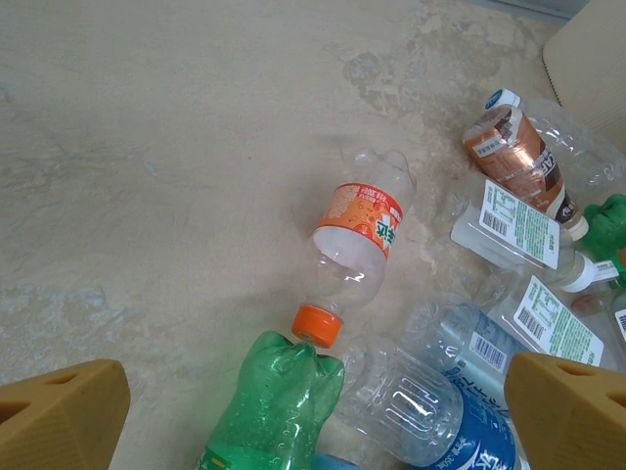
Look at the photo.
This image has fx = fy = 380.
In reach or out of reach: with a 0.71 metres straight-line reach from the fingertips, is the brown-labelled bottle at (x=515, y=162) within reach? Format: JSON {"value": true}
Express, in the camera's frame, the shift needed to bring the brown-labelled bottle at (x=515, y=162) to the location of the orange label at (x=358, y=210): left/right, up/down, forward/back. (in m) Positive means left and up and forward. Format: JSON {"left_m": 0.167, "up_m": -0.053, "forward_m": -0.100}
